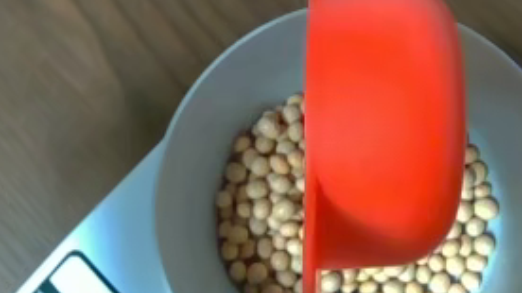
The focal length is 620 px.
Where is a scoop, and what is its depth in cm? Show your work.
Pixel: (384, 87)
Edge pixels: (308, 164), (463, 165)
Apparent size = sqrt((463 - 308)^2 + (165 - 164)^2) = 155 px
Physical size: about 2.5 cm
Depth = focal length * physical size / apparent size = 620 * 2.5 / 155 = 10.0 cm
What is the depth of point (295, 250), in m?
0.203
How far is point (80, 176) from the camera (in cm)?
26.7
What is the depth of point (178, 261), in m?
0.181
